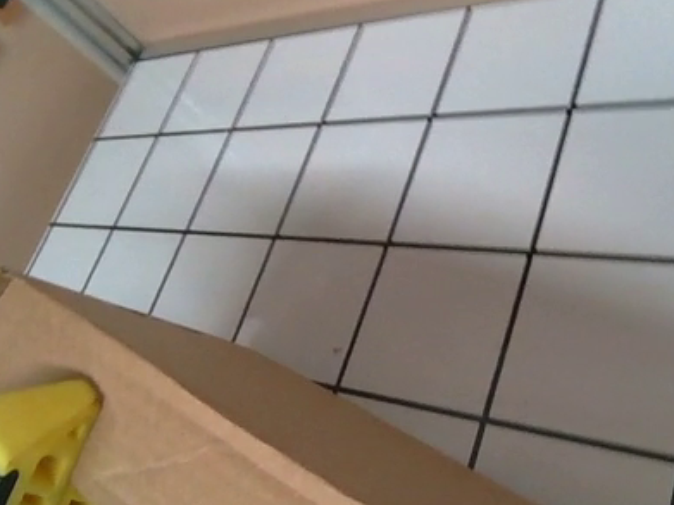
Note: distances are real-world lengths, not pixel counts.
### How distant is the spot at pixel (261, 504) from the spot at pixel (499, 93)? Answer in a sentence.
The direct distance between the spot at pixel (499, 93) and the spot at pixel (261, 504) works out to 34.7 centimeters.

### From this vantage point, how far off is the spot at pixel (499, 93)? Answer in a sentence.
From the lens, the spot at pixel (499, 93) is about 45.4 centimeters away.

### What's the depth to the spot at pixel (490, 216)? Use a full sentence.
The distance between the camera and the spot at pixel (490, 216) comes out to 40.9 centimeters.

### Give the depth of the spot at pixel (609, 274) relative to the camera. Answer in a sentence.
The spot at pixel (609, 274) lies at roughly 34.8 centimeters from the camera.

### Depth to the spot at pixel (19, 100), please. Answer in a sentence.
The estimated depth of the spot at pixel (19, 100) from the camera is 73.8 centimeters.

### Is the distance from the camera to the spot at pixel (261, 504) smaller than the distance from the camera to the spot at pixel (355, 335)?
yes

